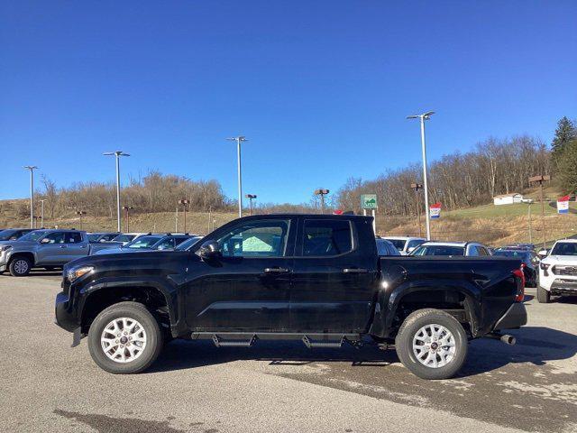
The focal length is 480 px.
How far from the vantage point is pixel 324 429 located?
164 inches

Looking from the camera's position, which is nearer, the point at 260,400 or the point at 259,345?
the point at 260,400

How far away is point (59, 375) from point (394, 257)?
4322 mm

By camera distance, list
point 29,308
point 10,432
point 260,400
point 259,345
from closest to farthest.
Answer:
point 10,432 < point 260,400 < point 259,345 < point 29,308

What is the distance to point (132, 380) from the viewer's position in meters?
5.56

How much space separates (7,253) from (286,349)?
15.5 meters

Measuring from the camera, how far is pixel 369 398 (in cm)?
499

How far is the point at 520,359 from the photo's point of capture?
6.73 metres

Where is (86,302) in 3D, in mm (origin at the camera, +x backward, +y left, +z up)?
(-5949, 2522, -1073)

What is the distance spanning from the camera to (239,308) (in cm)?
571

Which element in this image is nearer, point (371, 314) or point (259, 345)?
point (371, 314)

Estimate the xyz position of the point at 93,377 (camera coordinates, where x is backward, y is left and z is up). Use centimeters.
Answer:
(-562, 230, -189)

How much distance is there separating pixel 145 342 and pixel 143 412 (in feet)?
4.43

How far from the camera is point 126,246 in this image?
17750mm

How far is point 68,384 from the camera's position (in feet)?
17.5

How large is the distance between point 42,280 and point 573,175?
8131 centimetres

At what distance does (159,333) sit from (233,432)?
2.07 metres

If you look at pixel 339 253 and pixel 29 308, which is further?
pixel 29 308

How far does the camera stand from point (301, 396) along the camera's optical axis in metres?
5.01

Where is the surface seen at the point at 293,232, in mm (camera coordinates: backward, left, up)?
(-6004, -62, -198)

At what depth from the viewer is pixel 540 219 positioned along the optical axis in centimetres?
5619

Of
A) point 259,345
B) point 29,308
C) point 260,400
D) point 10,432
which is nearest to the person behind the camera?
point 10,432

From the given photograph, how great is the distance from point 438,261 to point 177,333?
3.34 metres
